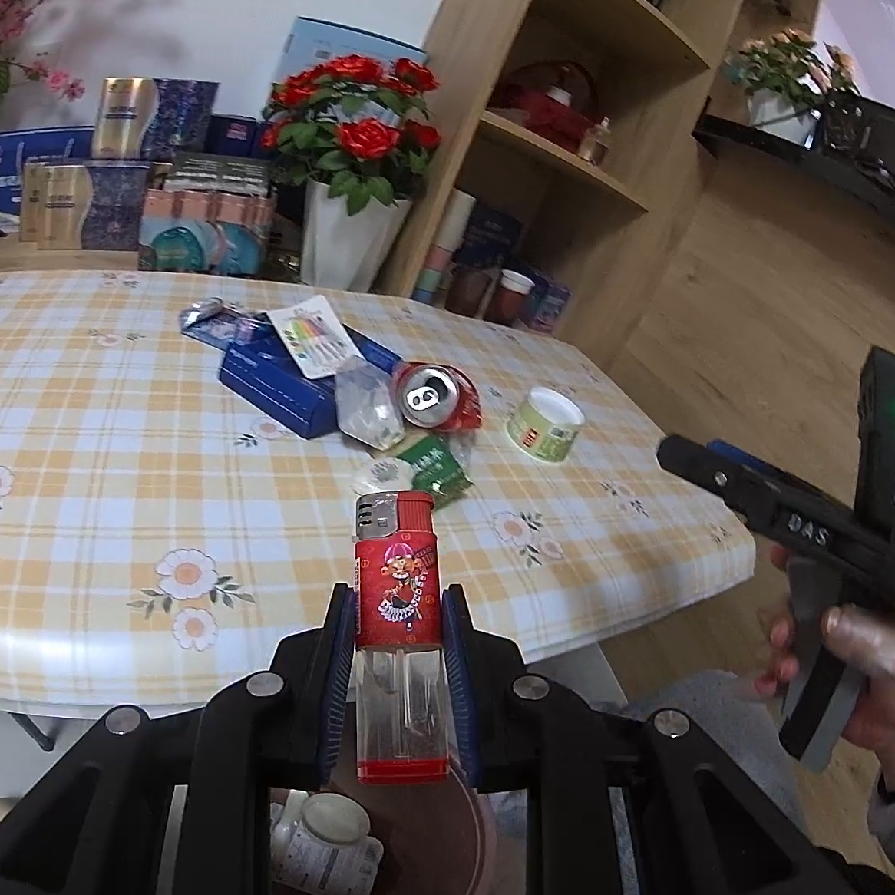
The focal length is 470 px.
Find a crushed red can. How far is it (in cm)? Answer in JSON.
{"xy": [438, 399], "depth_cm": 40.5}
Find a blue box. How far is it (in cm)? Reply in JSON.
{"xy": [259, 368], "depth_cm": 39.6}
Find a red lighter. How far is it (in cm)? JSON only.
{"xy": [400, 687], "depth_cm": 11.3}
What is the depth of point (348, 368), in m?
0.417
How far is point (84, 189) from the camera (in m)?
0.570
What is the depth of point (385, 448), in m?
0.406
